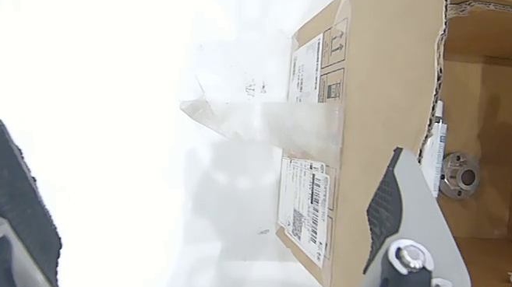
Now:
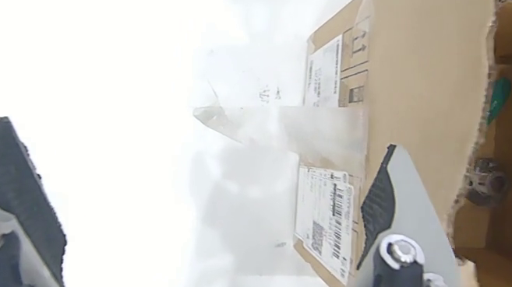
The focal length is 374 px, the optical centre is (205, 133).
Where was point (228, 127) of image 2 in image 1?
[213, 121]
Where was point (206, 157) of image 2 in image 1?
[199, 151]
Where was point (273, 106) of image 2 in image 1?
[257, 101]
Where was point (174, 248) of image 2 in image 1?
[163, 234]
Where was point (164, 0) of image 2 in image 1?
out of view
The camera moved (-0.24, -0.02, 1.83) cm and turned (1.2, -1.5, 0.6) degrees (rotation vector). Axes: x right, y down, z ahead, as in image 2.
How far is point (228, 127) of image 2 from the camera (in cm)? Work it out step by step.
Match in image 1: (213, 121)
Lens distortion: small
Without the rotation = (213, 121) rotated by (-1.2, 1.5, -0.6) degrees = (223, 129)
Parallax in x = 223 − 228 = -5 px, too small to triangulate
Depth ≈ 40.7 cm
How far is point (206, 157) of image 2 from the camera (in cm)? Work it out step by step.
Match in image 1: (199, 151)
Lens distortion: small
Without the rotation = (199, 151) rotated by (-1.2, 1.5, -0.6) degrees = (209, 159)
Parallax in x = 209 − 206 = 3 px, too small to triangulate
Depth ≈ 40.7 cm
